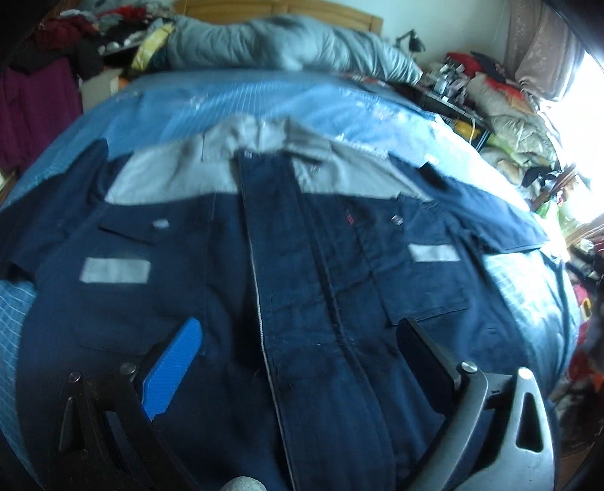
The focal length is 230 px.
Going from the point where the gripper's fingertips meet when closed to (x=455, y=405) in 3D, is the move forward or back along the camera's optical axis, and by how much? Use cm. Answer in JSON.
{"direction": "back", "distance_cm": 8.2}

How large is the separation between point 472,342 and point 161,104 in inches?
30.49

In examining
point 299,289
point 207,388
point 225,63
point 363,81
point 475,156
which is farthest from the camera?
point 363,81

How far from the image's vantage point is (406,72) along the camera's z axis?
3.154 feet

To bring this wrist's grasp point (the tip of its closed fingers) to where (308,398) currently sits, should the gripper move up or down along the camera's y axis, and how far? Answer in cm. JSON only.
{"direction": "down", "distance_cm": 5.7}

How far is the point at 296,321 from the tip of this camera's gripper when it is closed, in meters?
0.036

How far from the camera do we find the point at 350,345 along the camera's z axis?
0.511 feet

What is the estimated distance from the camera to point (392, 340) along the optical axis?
0.162 metres

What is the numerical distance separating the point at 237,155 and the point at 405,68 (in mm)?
1341

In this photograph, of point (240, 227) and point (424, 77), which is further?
point (424, 77)

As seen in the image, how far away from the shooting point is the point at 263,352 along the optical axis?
0.144 meters

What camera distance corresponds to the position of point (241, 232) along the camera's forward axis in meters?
0.208

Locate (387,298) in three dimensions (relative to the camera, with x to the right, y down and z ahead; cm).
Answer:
(7.6, 4.1, 18.9)

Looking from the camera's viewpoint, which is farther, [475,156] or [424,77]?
[424,77]

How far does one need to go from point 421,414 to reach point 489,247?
0.283 meters

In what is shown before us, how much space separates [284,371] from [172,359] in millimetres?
79

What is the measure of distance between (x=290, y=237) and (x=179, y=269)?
0.340 feet

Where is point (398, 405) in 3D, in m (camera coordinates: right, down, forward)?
(0.068, 0.108, 0.125)

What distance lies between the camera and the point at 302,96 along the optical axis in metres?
0.556

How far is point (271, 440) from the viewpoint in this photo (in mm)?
104

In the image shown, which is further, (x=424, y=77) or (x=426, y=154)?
(x=424, y=77)

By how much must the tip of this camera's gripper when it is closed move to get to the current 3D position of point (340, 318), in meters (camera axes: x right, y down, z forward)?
(0.031, 0.017, 0.039)

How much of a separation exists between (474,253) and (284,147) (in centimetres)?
31.5

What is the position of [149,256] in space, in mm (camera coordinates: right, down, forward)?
(-134, 5, 177)

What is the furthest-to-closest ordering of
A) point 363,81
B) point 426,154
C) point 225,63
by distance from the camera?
1. point 363,81
2. point 225,63
3. point 426,154

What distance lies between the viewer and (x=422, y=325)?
17.4cm

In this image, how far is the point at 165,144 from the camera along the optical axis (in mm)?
311
